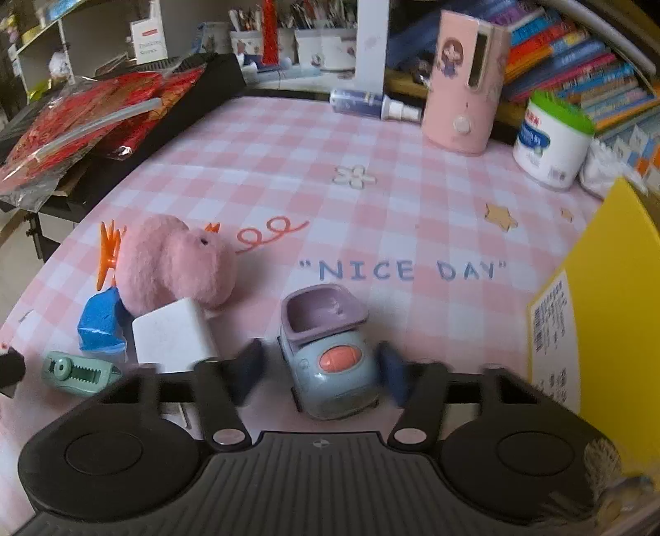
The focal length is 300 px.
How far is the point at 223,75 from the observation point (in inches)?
15.16

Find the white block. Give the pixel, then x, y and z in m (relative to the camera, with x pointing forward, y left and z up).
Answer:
(174, 333), at (0.143, 0.073, -0.030)

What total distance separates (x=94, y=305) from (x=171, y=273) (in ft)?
0.206

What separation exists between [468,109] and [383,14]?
0.165 meters

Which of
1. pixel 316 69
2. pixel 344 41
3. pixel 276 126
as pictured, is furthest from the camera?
pixel 316 69

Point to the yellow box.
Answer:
(610,289)

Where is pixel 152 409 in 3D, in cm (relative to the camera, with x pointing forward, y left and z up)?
(6.1, 3.9, -3.2)

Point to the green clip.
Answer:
[77, 372]

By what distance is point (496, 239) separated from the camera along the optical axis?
22.5cm

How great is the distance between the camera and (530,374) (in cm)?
14.8

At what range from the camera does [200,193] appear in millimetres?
258

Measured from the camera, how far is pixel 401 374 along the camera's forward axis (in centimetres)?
9.4

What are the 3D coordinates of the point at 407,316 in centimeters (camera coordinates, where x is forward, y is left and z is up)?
(18.1, -5.4, -2.5)

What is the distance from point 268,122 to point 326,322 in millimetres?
313

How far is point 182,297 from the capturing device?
6.35 inches

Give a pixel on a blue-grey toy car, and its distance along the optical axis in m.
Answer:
(331,363), 0.110 m

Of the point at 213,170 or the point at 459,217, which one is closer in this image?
the point at 459,217

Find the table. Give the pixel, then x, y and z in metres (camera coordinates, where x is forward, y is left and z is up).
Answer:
[288,165], at (0.284, 0.028, 0.105)

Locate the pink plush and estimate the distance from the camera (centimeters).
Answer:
(174, 263), 15.6 centimeters

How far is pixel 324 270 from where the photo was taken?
20.3 cm

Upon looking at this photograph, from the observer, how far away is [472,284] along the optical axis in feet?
0.643

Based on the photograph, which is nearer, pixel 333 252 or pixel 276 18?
pixel 333 252

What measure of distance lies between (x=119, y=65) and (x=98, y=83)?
0.352 m
